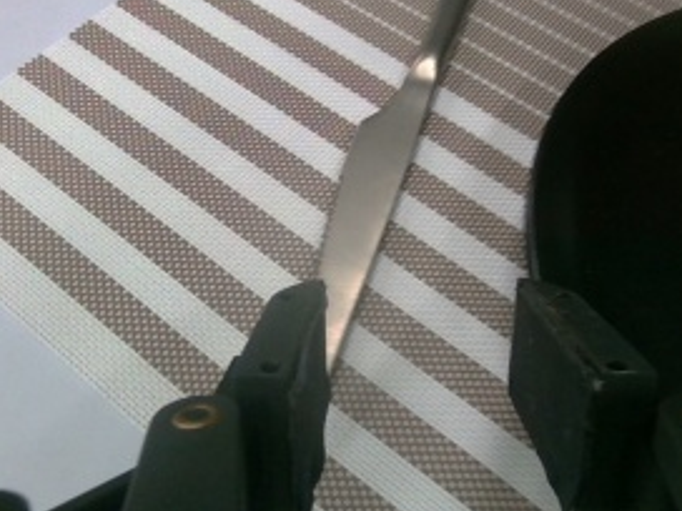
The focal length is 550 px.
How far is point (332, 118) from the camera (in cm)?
18.7
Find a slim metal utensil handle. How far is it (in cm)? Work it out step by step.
Pixel: (389, 134)
Edge pixels: (348, 162), (402, 182)
Size in pixels = √((402 - 348)² + (182 - 162)²) = 58 px
True size ≈ 1.9 cm
Distance = focal length · true size / size in pixels = 550 · 1.9 / 58 = 18.0 cm
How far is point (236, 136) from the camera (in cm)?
18.2
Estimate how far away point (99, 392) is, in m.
0.147
